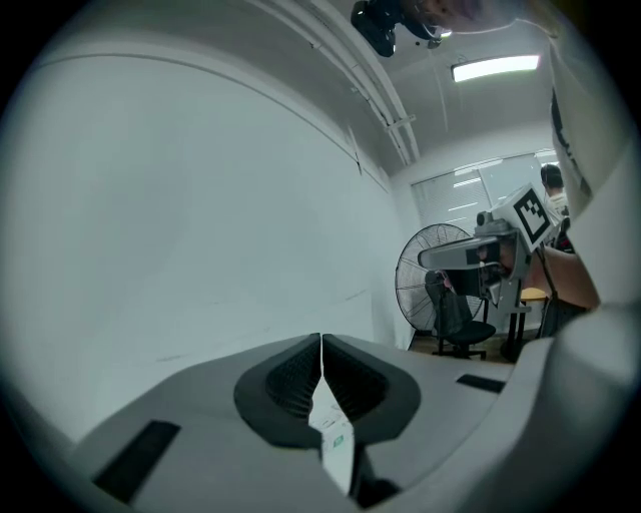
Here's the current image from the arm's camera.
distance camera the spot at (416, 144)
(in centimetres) 159.1
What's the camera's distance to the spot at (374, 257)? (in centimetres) 109.7
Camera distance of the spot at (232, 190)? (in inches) 15.7
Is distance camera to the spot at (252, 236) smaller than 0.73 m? yep
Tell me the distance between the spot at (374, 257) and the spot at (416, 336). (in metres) 1.812
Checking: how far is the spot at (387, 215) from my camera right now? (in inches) 63.7
